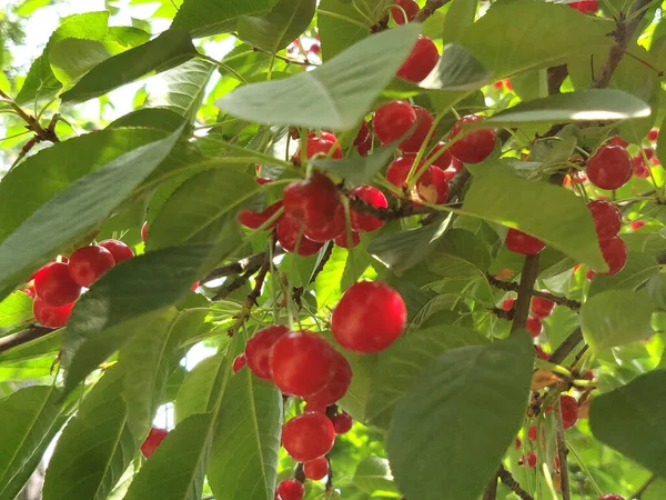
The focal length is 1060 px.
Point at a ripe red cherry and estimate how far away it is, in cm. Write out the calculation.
Position in the image: (369, 317)
Edge pixels: (335, 339), (401, 297)
Apparent size = √((401 − 335)² + (339 − 297)²) = 78 px
Real size ≈ 1.9 cm
Distance = focal length × real size ÷ apparent size = 1060 × 1.9 ÷ 78 = 25.8 cm
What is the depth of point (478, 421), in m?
0.232
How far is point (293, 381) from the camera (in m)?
0.264
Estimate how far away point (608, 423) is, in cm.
28.4
